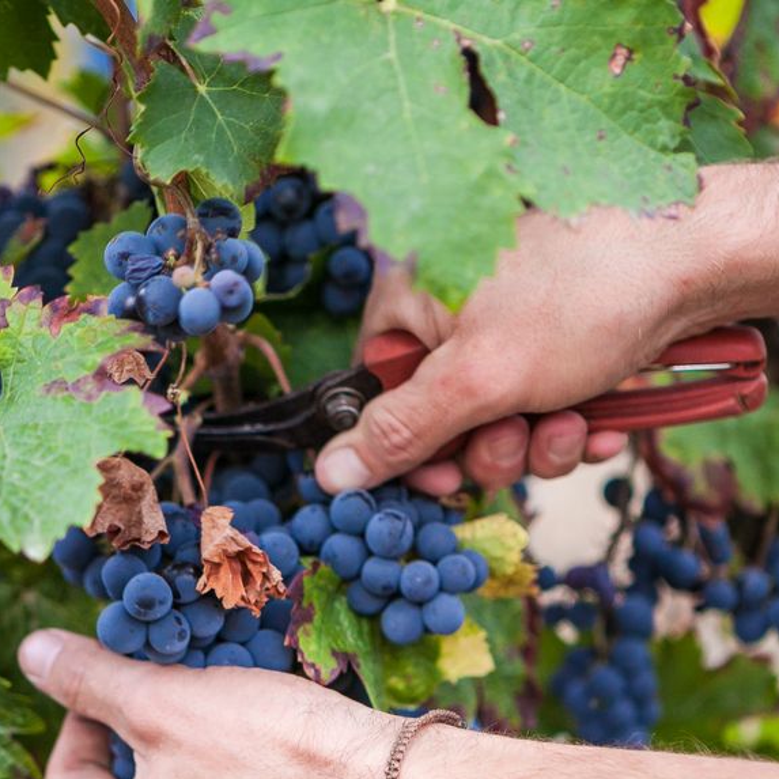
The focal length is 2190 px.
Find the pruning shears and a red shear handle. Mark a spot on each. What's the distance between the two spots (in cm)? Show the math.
Pruning shears: at (400, 355), depth ≈ 74.1 cm
Red shear handle: at (636, 399), depth ≈ 77.8 cm
Gap across the image ≈ 8.6 cm
Depth gap = 77.8 - 74.1 = 3.7 cm
Distance = sqrt(gap across the image^2 + depth gap^2) = sqrt(8.6^2 + 3.7^2) = 9.4 cm
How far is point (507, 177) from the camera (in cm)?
64.0
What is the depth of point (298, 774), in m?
0.720
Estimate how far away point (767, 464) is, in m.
0.936
